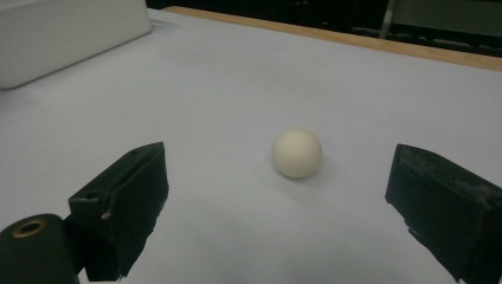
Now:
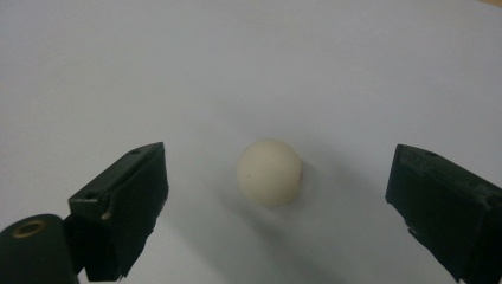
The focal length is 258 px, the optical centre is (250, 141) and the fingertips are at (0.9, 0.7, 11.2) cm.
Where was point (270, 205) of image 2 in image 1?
[295, 176]
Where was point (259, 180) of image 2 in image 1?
[292, 151]
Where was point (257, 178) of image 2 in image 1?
[291, 149]
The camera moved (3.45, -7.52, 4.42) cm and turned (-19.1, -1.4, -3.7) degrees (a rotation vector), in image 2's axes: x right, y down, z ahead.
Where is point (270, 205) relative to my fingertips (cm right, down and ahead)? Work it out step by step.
Same point in image 1: (295, 176)
Lens distortion: small
With the camera's turn undone = (295, 176) rotated by (19.1, 1.4, 3.7) degrees = (302, 92)
Parallax in y = 92 − 205 = -113 px
Pixels from centre = 92 − 141 = -49 px
Depth = (focal length × move down − pixels from centre × move ahead) ÷ parallax = (258 × (-7.52) − (-49) × 4.42) ÷ (-113) = (-1940.16 − (-216.58)) ÷ (-113) = -1723.58 ÷ (-113) = 15.3 cm
Right of the camera = (x − centre x) × depth ÷ focal length = (270 − 250) × 15.3 ÷ 258 = 1.2 cm
Down from the camera = (y − centre y) × depth ÷ focal length = (205 − 141) × 15.3 ÷ 258 = 3.8 cm
Offset = (right, down, depth) − fingertips = (1.2, 3.8, 15.3) − (0.9, 0.7, 11.2) = (0.3, 3.1, 4.1) cm
Between the fingers? no
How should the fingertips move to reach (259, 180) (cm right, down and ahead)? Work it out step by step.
Same point in image 1: (292, 151)
Lens distortion: small
With the camera's turn undone = (292, 151) rotated by (19.1, 1.4, 3.7) degrees = (303, 66)
Parallax in y = 66 − 180 = -114 px
Pixels from centre = 66 − 141 = -75 px
Depth = (focal length × move down − pixels from centre × move ahead) ÷ parallax = (258 × (-7.52) − (-75) × 4.42) ÷ (-114) = (-1940.16 − (-331.5)) ÷ (-114) = -1608.66 ÷ (-114) = 14.1 cm
Right of the camera = (x − centre x) × depth ÷ focal length = (259 − 250) × 14.1 ÷ 258 = 0.5 cm
Down from the camera = (y − centre y) × depth ÷ focal length = (180 − 141) × 14.1 ÷ 258 = 2.1 cm
Offset = (right, down, depth) − fingertips = (0.5, 2.1, 14.1) − (0.9, 0.7, 11.2) = (-0.4, 1.4, 2.9) cm
Between the fingers? no
